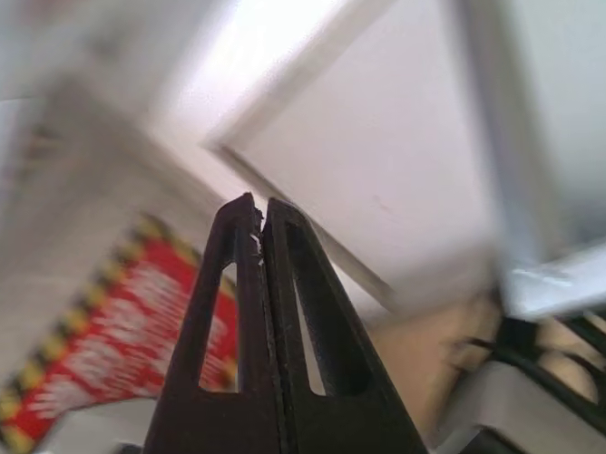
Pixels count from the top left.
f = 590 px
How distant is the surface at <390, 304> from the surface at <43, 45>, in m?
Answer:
1.21
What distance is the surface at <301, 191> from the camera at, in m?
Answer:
1.32
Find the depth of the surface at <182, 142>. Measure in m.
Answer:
1.32
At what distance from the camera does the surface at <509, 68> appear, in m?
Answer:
0.44
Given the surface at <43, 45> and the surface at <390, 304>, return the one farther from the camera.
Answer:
surface at <390, 304>
